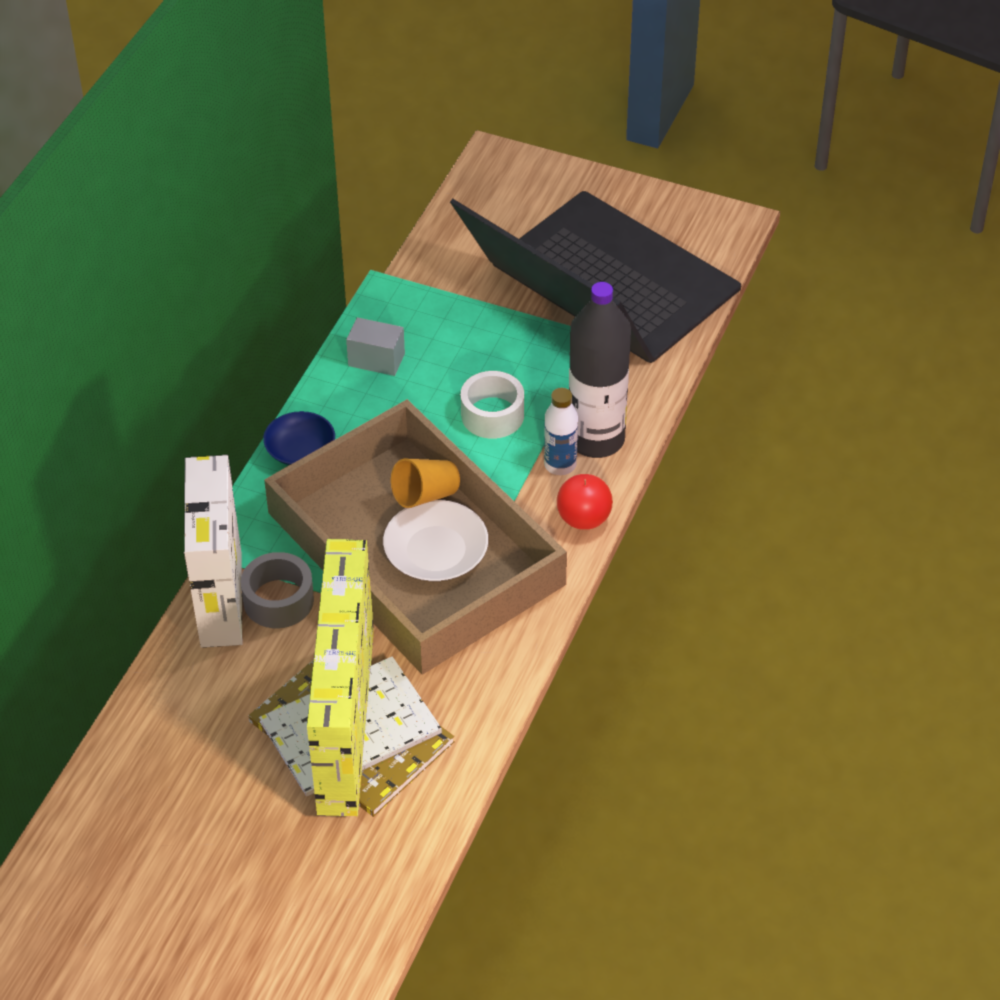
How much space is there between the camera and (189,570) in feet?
10.284

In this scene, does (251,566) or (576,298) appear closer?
(251,566)

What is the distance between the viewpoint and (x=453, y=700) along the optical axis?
10.518 feet

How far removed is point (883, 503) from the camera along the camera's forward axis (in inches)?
177.18

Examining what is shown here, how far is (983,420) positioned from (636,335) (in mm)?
1349

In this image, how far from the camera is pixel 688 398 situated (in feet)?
11.780

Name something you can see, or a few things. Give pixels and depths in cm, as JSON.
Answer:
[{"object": "box", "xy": [341, 678], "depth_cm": 294.9}, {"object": "bowl", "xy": [297, 436], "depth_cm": 352.4}]

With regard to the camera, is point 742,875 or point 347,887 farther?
point 742,875

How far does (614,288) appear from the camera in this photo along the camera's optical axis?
12.212 ft

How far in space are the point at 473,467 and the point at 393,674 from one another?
358 millimetres

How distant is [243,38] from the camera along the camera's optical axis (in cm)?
368.4

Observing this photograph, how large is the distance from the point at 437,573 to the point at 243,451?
3.164 ft

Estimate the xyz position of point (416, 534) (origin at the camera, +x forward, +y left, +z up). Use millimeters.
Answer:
(3391, 123, -51)

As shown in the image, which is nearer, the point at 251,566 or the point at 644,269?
the point at 251,566

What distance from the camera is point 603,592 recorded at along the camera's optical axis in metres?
4.359

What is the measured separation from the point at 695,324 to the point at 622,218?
269mm

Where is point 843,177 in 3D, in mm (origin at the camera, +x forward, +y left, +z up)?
(5124, -761, 715)

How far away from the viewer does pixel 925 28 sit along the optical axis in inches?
186.30
